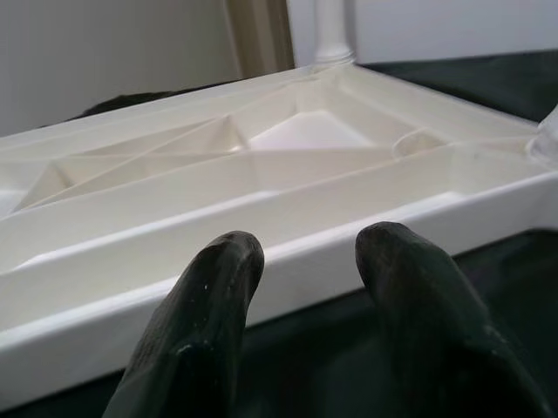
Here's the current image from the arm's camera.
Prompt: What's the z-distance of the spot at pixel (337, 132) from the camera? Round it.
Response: 12 inches

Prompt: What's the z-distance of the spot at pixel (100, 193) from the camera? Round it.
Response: 8 inches

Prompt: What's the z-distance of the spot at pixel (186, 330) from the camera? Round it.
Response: 2 inches

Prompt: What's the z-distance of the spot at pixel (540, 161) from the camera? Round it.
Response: 7 inches

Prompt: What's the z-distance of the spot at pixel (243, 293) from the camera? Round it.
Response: 3 inches

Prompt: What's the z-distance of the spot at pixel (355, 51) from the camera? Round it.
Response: 19 inches

